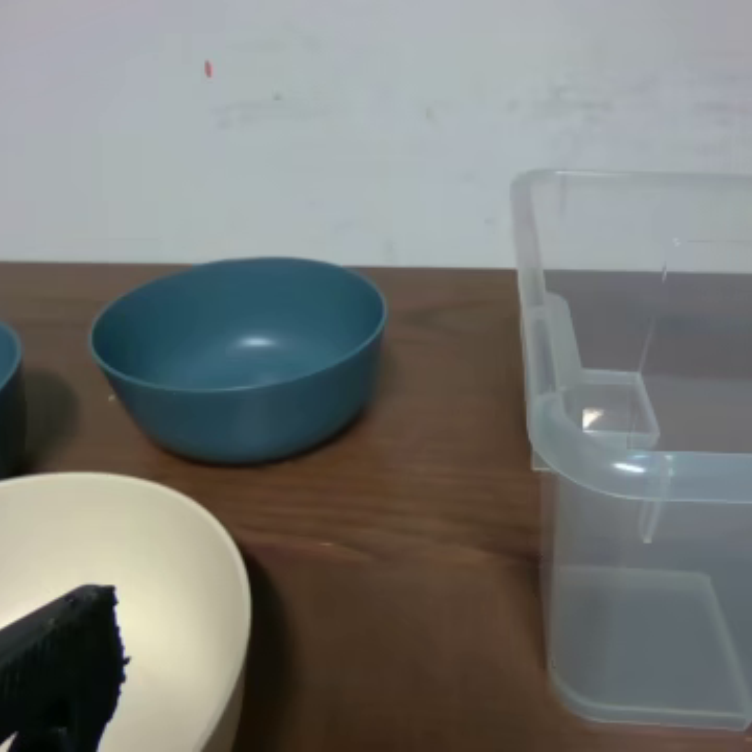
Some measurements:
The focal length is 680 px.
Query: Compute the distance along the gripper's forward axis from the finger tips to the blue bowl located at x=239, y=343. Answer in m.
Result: The blue bowl located at x=239, y=343: 0.360 meters.
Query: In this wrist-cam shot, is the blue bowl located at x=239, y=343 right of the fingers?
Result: No
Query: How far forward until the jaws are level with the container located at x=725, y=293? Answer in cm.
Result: Estimated 31.8 centimeters.
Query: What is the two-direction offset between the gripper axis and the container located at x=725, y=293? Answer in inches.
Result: You'd move 7.0 inches right and 2.4 inches down.
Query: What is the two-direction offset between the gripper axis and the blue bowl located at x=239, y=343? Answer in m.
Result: Move 0.133 meters left and 0.113 meters down.
